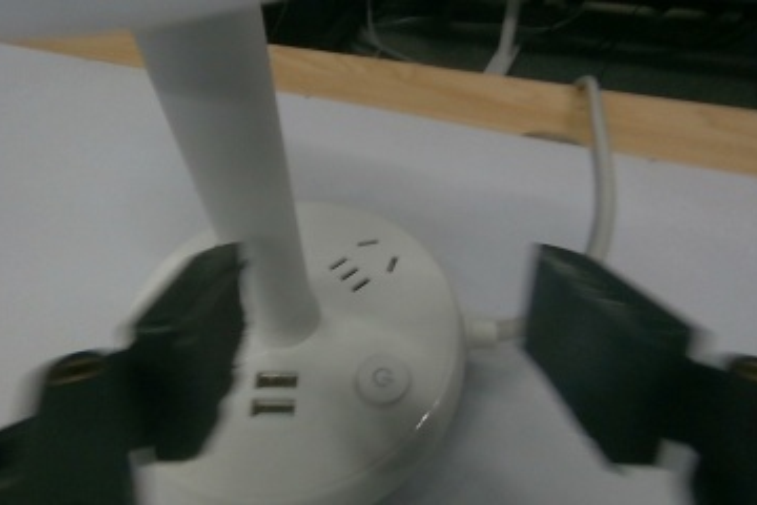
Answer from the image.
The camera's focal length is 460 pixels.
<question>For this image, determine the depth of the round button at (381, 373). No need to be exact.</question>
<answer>0.14 meters.</answer>
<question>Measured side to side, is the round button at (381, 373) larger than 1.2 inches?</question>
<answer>No.</answer>
